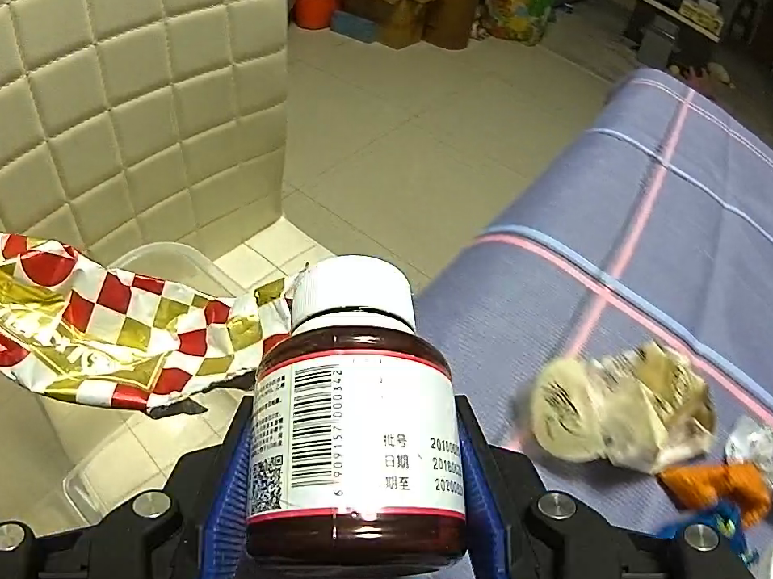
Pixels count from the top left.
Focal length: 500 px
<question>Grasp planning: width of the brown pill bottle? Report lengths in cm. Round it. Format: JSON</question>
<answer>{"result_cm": 4}</answer>
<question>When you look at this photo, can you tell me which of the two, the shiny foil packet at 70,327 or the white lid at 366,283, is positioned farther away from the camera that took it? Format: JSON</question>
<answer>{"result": "shiny foil packet"}</answer>
